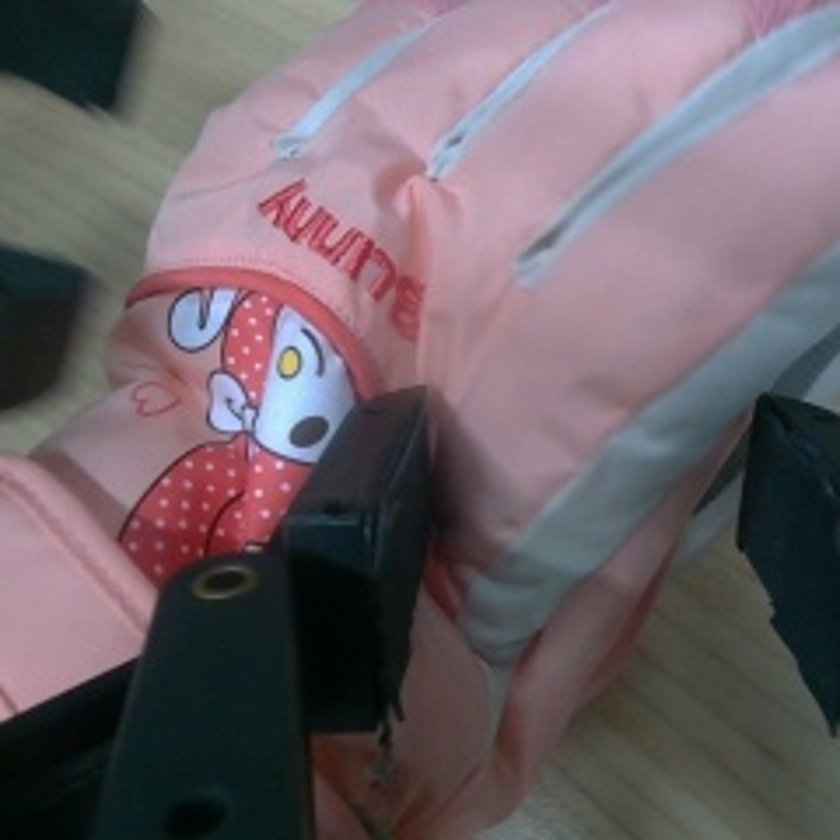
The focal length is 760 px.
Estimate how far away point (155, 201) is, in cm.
20.8
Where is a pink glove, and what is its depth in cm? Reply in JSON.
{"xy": [579, 211], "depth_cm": 8.4}
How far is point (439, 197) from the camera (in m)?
0.09
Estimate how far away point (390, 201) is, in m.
0.09
